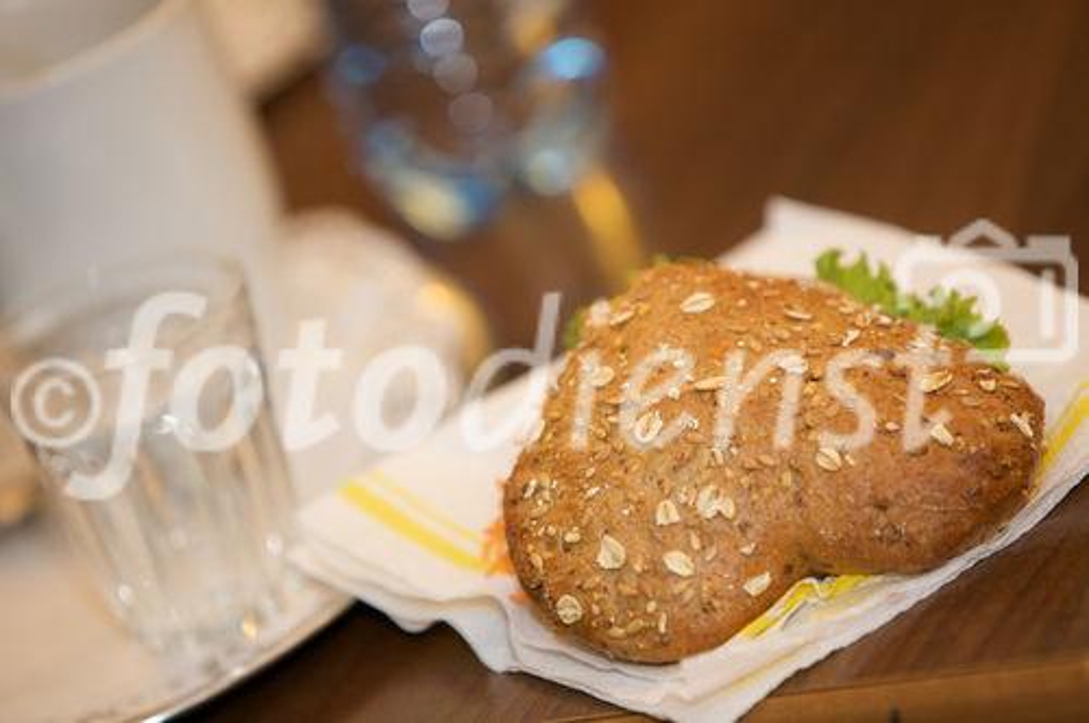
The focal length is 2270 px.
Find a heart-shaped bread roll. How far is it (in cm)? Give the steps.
Pixel: (752, 456)
Edge pixels: (504, 512), (1035, 395)
Span in pixels = sqrt((1035 - 504)^2 + (512 - 395)^2) = 544 px
True span ≈ 11.5 cm
Distance = focal length * true span / span in pixels = 2270 * 11.5 / 544 = 48.0 cm
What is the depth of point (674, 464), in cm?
48.1
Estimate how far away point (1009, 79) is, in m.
0.690
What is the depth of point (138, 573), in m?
0.567
